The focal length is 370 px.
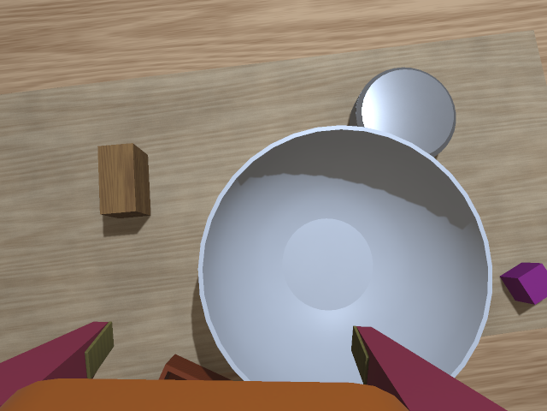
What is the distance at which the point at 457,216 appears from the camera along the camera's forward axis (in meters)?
0.265

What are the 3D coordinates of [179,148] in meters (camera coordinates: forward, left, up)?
(0.336, 0.087, 0.052)

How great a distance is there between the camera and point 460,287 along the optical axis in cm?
26.7

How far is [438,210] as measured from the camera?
279 mm

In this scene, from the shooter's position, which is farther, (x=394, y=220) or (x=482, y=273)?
(x=394, y=220)

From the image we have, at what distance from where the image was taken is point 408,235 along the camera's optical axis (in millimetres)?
306

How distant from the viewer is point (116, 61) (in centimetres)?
34.7

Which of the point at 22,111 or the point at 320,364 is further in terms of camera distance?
the point at 22,111

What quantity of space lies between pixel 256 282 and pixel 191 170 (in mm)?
117

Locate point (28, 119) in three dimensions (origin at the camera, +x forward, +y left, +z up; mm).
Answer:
(339, 227, 79)

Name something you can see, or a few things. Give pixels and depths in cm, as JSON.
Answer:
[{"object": "block", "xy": [123, 181], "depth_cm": 29.4}, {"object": "bowl", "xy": [342, 257], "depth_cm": 32.1}, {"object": "can", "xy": [408, 108], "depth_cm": 30.6}, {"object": "cube", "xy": [526, 282], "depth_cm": 30.0}]

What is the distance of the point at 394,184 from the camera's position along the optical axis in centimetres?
29.5

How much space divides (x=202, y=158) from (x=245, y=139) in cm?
4.4

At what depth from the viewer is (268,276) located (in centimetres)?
31.5

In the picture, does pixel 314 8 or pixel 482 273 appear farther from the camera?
pixel 314 8

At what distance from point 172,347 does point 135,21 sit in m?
0.304

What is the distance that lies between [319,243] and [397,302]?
0.080m

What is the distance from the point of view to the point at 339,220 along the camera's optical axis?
32.5 centimetres
